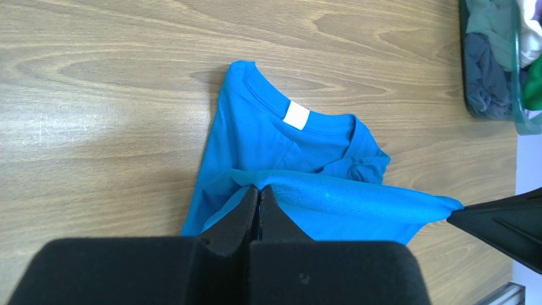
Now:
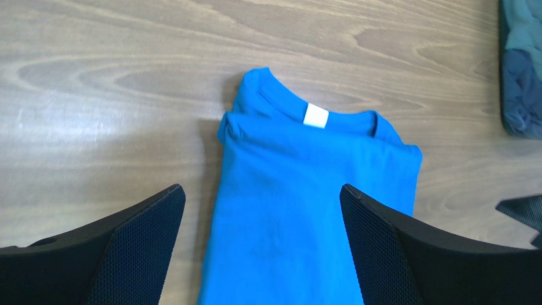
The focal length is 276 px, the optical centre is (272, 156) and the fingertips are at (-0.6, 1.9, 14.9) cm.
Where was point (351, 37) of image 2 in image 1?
[311, 22]
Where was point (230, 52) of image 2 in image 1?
[183, 39]
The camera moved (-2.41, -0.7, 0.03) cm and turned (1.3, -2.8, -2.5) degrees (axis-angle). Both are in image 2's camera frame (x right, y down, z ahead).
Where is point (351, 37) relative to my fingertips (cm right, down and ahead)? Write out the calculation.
In image 1: (311, 22)
Lens distortion: small
With the camera's turn undone = (311, 22) rotated by (-1.3, 2.8, 2.5) degrees = (330, 31)
Shift in x = 330 - 351 = -21 px
Pixels from centre = 330 - 272 = 58 px
Depth = (focal length · move right - pixels from centre · move ahead) / shift = (276 · (-2.41) - 58 · 0.03) / (-21) = (-665.16 - 1.74) / (-21) = -666.9 / (-21) = 31.8 cm
Right of the camera ≈ 9.2 cm
Down from the camera ≈ -13.9 cm
From the fingertips = (right, down, depth) - fingertips = (9.2, -13.9, 31.8) - (-0.6, 1.9, 14.9) = (9.8, -15.8, 16.9) cm
Between the fingers? no
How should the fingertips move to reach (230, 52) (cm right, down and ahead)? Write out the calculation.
In image 1: (183, 39)
Lens distortion: small
With the camera's turn undone = (183, 39) rotated by (-1.3, 2.8, 2.5) degrees = (203, 44)
Shift in x = 203 - 230 = -27 px
Pixels from centre = 203 - 272 = -69 px
Depth = (focal length · move right - pixels from centre · move ahead) / shift = (276 · (-2.41) - (-69) · 0.03) / (-27) = (-665.16 - (-2.07)) / (-27) = -663.09 / (-27) = 24.6 cm
Right of the camera = (x - centre x) · depth / focal length = (230 - 272) · 24.6 / 276 = -3.7 cm
Down from the camera = (y - centre y) · depth / focal length = (52 - 156) · 24.6 / 276 = -9.3 cm
From the fingertips = (right, down, depth) - fingertips = (-3.7, -9.3, 24.6) - (-0.6, 1.9, 14.9) = (-3.1, -11.2, 9.7) cm
Between the fingers? no
